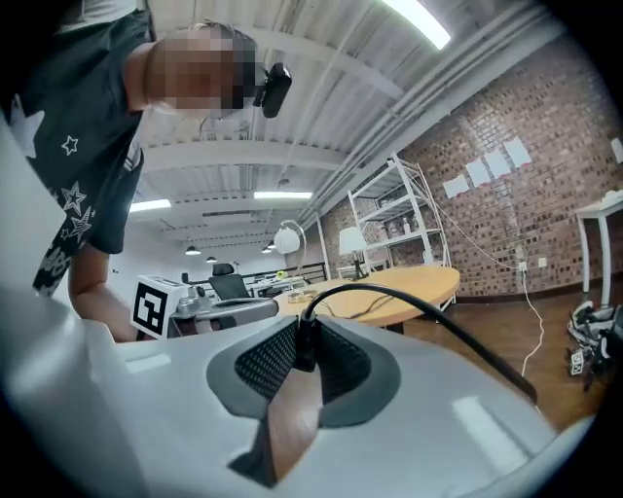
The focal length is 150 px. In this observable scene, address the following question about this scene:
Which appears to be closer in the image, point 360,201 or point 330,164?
point 330,164

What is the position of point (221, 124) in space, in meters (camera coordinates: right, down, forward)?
(-1.154, -1.541, 1.352)

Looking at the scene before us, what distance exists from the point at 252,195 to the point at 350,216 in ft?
7.27

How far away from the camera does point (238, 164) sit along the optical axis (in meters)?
2.10

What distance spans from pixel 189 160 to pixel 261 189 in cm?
164.1

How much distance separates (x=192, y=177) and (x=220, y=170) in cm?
55.3

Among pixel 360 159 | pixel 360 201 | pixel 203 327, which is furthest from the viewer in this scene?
pixel 360 201

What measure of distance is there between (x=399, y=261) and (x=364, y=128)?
2083 millimetres

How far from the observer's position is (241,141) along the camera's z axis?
1648 millimetres

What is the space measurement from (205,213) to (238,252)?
1.75 metres

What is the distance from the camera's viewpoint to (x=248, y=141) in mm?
1687

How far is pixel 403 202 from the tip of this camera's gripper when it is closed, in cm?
173.6

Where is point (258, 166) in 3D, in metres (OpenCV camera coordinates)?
(-0.953, -1.386, 2.294)

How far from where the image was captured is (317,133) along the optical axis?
1.85 m

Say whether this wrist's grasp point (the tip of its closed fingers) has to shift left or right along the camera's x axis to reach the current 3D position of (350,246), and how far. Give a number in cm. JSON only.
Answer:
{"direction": "right", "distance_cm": 24.0}

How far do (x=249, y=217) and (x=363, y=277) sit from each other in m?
3.43

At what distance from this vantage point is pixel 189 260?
394.5 cm

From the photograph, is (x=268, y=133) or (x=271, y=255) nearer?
(x=268, y=133)

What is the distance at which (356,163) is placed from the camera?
218.7cm

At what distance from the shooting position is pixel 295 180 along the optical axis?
289.0 centimetres

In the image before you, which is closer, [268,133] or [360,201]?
[268,133]

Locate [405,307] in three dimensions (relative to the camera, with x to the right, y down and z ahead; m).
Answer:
(0.203, 0.136, 0.282)

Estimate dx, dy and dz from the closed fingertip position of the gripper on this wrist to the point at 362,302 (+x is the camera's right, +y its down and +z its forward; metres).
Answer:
(0.156, 0.116, 0.314)

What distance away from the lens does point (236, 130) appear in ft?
4.99

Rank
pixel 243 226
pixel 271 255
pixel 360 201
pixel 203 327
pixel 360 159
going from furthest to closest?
pixel 271 255 → pixel 243 226 → pixel 360 201 → pixel 360 159 → pixel 203 327

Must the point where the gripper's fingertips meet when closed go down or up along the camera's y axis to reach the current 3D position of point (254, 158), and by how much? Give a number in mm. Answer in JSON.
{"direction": "up", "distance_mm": 1241}

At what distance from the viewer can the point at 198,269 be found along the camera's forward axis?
158.37 inches
